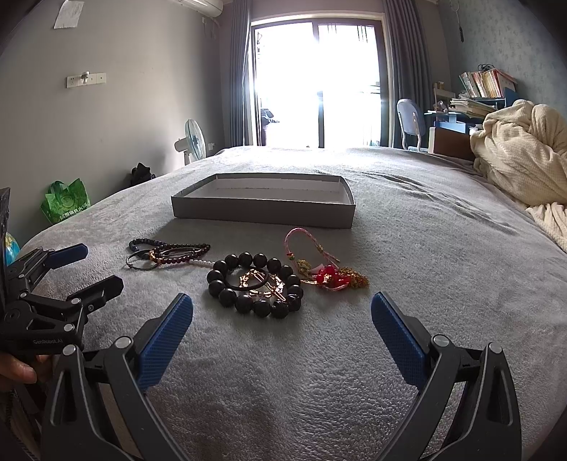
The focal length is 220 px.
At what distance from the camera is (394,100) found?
1926 millimetres

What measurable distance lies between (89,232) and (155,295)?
0.292 metres

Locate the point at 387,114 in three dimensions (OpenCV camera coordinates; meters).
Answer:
(1.235, -1.378, 2.174)

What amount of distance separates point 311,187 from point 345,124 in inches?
98.78

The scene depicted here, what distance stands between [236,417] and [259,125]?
3.095 m

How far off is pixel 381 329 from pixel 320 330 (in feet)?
0.220

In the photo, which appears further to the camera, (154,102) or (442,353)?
(154,102)

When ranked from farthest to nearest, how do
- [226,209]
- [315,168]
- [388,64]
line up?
[388,64] → [315,168] → [226,209]

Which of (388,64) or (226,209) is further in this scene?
(388,64)

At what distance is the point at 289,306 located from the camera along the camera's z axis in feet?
0.558

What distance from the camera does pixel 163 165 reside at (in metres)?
1.763

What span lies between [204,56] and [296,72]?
3.968 ft

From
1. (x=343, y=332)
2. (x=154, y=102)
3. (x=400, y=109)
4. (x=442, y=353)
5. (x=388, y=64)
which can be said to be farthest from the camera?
(x=388, y=64)

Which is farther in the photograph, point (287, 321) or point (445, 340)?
point (287, 321)

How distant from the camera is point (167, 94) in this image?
62.76 inches

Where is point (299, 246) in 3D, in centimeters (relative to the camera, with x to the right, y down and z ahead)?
(1.9, 1.9, 26.8)

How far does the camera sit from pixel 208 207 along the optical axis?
12.98 inches

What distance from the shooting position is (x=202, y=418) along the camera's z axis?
0.081 metres

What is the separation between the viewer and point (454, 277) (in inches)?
7.68

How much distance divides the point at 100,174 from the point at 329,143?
2.569 meters

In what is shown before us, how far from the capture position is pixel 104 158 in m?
1.152

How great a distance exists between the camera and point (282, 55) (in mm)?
2336

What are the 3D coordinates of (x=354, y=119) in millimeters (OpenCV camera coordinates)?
(900, -1392, 2454)
